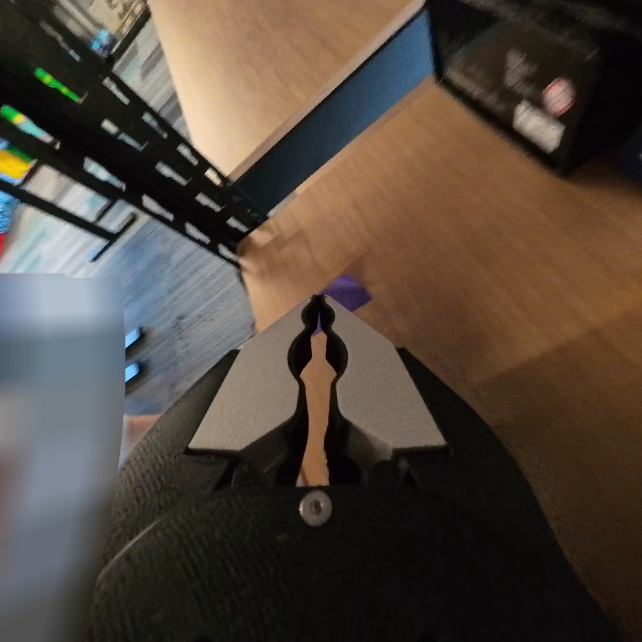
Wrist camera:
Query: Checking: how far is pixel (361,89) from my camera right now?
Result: Around 25.7 centimetres.
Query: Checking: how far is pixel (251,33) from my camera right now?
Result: Around 34.5 centimetres.
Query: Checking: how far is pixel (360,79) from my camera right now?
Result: Around 25.0 centimetres.
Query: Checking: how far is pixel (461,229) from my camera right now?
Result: Around 15.1 centimetres.
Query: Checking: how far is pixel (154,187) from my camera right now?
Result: Around 17.6 centimetres.
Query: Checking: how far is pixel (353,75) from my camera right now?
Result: Around 24.5 centimetres.
